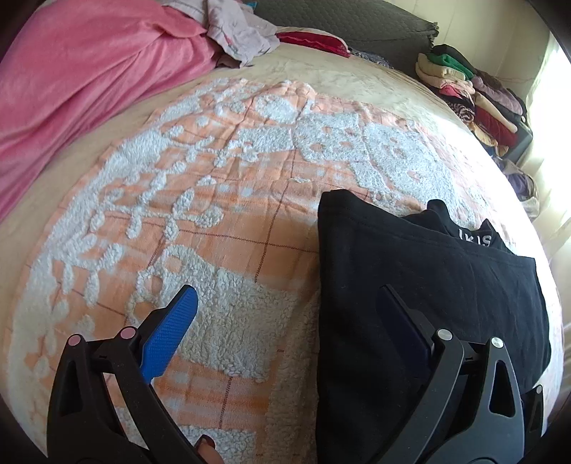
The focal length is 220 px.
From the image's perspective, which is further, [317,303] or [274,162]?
[274,162]

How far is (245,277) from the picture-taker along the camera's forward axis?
14.3cm

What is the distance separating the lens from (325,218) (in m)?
0.14

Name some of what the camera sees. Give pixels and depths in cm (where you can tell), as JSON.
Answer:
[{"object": "black garment", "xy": [428, 271], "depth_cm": 13.2}, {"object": "pink sheet", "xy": [82, 74]}]

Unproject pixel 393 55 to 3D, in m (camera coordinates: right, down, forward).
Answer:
(0.853, -1.345, 1.169)

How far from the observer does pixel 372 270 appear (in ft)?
0.42

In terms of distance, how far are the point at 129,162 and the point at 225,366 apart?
217mm

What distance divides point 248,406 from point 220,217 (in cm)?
13.5

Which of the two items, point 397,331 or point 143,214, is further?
point 143,214

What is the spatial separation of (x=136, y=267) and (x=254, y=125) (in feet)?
0.72

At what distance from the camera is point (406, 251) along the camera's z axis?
139 mm

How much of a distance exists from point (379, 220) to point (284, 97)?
26.2cm

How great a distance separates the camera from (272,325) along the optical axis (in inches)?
5.03

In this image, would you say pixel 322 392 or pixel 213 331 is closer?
pixel 322 392

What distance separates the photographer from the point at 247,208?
0.573 feet

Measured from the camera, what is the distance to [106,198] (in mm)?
156

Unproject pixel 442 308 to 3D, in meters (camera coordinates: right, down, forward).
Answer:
(0.112, 0.058, 0.120)

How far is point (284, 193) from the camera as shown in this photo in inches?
7.54
